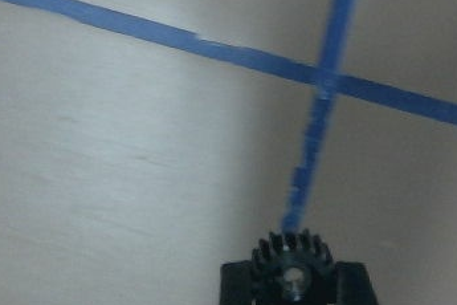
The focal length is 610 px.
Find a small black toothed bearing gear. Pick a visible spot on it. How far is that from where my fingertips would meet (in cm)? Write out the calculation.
Where the fingertips would meet: at (292, 300), depth ≈ 16.0 cm
Small black toothed bearing gear: at (292, 263), depth ≈ 15.0 cm
Forward = object depth - fingertip depth = 15.0 - 16.0 = -1.0 cm
Right of the fingertips ≈ -0.1 cm
Down from the fingertips ≈ -1.3 cm
Distance = √(forward² + right² + down²) = √((-1.0)² + (-0.1)² + (-1.3)²) = 1.6 cm
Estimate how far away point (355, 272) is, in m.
0.151
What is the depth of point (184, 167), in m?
0.302
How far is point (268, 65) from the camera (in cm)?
28.5
